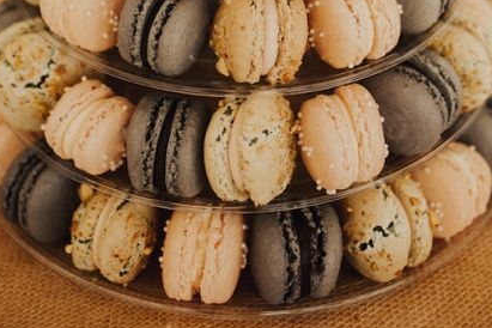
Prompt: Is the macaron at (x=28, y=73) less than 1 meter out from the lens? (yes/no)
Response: yes

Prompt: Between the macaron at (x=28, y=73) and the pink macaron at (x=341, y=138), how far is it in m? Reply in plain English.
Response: From the pink macaron at (x=341, y=138) to the macaron at (x=28, y=73) it is 0.138 meters.

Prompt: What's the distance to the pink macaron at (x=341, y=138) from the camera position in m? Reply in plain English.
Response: By my estimate, the pink macaron at (x=341, y=138) is 0.664 meters from the camera.

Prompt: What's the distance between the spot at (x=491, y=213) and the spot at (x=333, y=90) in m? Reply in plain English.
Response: distance from the spot at (x=491, y=213) to the spot at (x=333, y=90) is roughly 0.107 meters

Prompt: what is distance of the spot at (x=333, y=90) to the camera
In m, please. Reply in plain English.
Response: Measured from the camera, the spot at (x=333, y=90) is 0.682 meters away.

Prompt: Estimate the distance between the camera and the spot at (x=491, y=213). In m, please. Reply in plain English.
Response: The camera depth at the spot at (x=491, y=213) is 0.735 meters.

